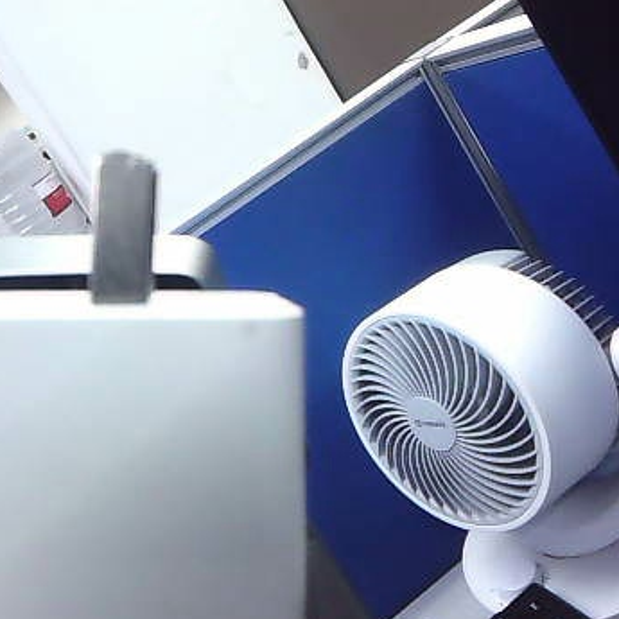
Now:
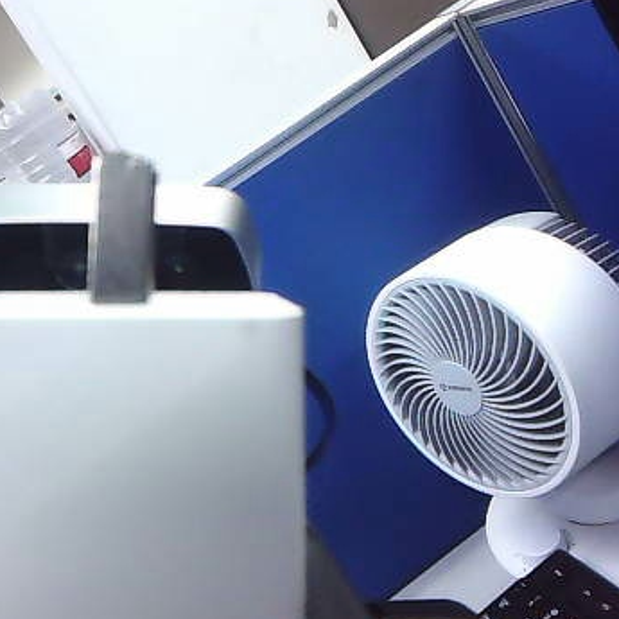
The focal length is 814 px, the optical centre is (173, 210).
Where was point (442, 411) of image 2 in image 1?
[417, 447]
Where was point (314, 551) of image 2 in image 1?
on the gripper
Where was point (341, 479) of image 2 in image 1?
[320, 517]
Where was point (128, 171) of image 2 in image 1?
moved
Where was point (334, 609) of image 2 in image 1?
on the gripper
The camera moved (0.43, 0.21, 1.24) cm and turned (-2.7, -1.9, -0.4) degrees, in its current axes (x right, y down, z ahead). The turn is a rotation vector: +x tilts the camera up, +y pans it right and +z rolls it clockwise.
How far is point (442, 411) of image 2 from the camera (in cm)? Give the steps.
Same point in image 1: (417, 447)
Lens distortion: small
With the camera's turn undone = (417, 447) rotated by (2.7, 1.9, 0.4) degrees = (442, 410)
Shift in y = 410 − 411 = -1 px, too small to triangulate
Depth by eye ≈ 50.2 cm
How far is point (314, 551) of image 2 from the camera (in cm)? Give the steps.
Same point in image 1: it moves with the camera, so can't triangulate
Depth by eye ≈ 8.5 cm
